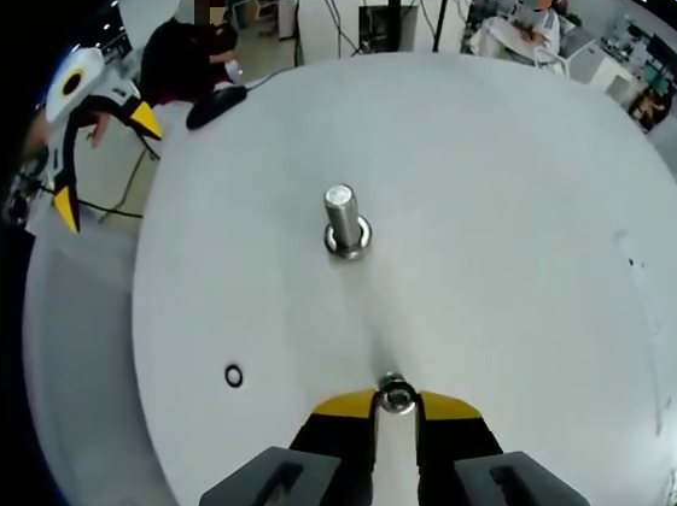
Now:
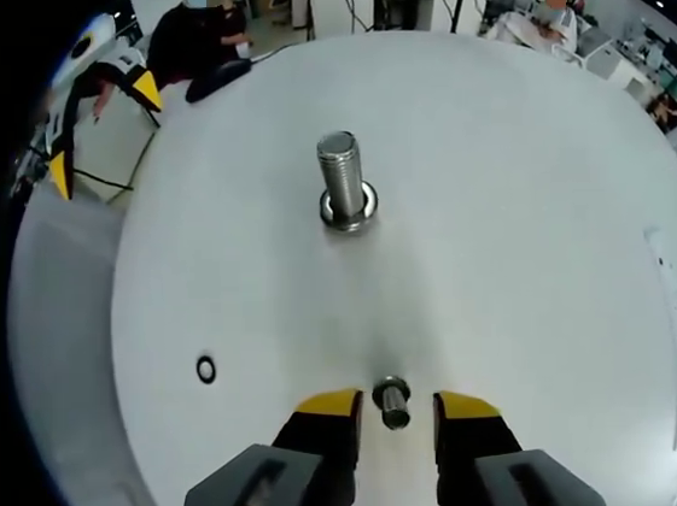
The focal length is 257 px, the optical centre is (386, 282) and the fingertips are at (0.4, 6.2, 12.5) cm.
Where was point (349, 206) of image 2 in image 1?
[349, 239]
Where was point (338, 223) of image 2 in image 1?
[340, 251]
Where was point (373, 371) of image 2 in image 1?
[377, 375]
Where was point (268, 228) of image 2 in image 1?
[278, 254]
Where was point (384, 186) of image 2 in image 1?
[376, 207]
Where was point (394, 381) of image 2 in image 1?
[399, 383]
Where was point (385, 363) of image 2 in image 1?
[387, 368]
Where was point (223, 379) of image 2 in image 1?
[250, 383]
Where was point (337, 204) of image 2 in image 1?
[339, 237]
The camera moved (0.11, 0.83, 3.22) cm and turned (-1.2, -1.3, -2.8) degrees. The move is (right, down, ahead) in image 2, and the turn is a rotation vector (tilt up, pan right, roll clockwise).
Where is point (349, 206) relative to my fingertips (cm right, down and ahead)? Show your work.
Same point in image 1: (349, 239)
Lens distortion: small
With the camera's turn undone = (349, 239) rotated by (1.2, 1.3, 2.8) degrees = (357, 232)
Shift in y = 232 − 206 = 26 px
Pixels from centre = 232 − 282 = -50 px
Depth = (focal length × move down − pixels from centre × move ahead) / shift = (257 × 0.83 − (-50) × 3.22) / 26 = (213.31 − (-161)) / 26 = 374.31 / 26 = 14.4 cm
Right of the camera = (x − centre x) × depth / focal length = (349 − 386) × 14.4 / 257 = -2.1 cm
Down from the camera = (y − centre y) × depth / focal length = (206 − 282) × 14.4 / 257 = -4.3 cm
From the fingertips = (right, down, depth) − fingertips = (-2.1, -4.3, 14.4) − (0.4, 6.2, 12.5) = (-2.5, -10.5, 1.9) cm
If I closed now, would that point be between the fingertips? no
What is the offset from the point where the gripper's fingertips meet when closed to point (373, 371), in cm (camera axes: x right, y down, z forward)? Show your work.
Same point in image 1: (377, 375)
Lens distortion: small
With the camera's turn undone = (377, 375) rotated by (1.2, 1.3, 2.8) degrees = (379, 368)
Shift in x = 379 − 373 = 6 px, too small to triangulate
Estimated depth ≈ 13.9 cm
Right of the camera ≈ -0.7 cm
Down from the camera ≈ 5.1 cm
From the fingertips = (right, down, depth) − fingertips = (-0.7, 5.1, 13.9) − (0.4, 6.2, 12.5) = (-1.1, -1.1, 1.4) cm
If I closed now, would that point be between the fingertips? maybe
